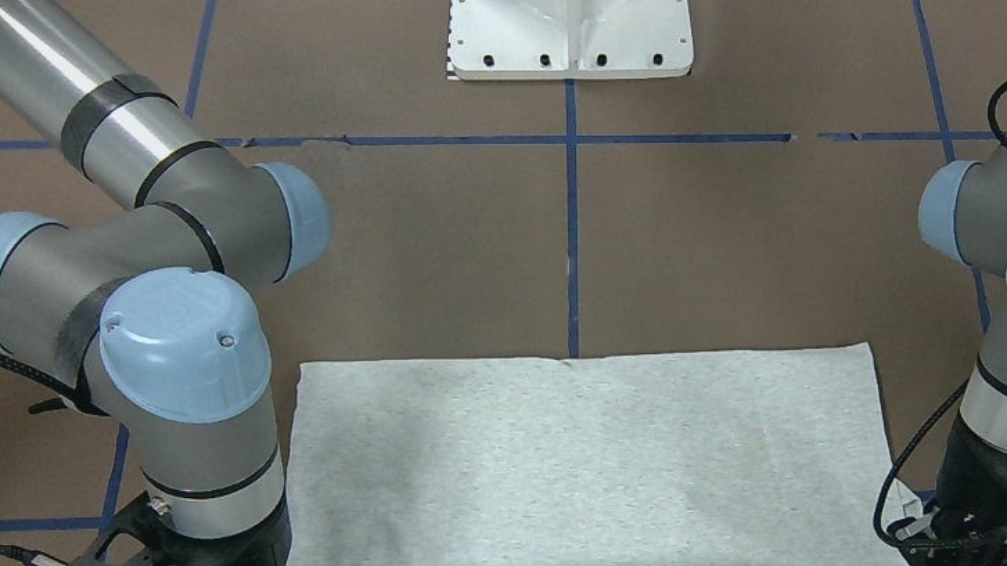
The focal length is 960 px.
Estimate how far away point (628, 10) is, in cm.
105.9
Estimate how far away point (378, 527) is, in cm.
79.8
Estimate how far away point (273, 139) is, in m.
0.980
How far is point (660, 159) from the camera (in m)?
0.996
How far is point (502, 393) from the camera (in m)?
0.859
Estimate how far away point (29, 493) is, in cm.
81.6
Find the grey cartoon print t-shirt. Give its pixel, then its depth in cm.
(506, 563), 80.4 cm
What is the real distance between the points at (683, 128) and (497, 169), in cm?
20.1
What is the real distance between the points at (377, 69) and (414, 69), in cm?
4.0
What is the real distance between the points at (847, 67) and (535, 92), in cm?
34.6
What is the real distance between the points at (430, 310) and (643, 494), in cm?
27.3
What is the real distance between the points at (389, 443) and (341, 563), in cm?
11.2
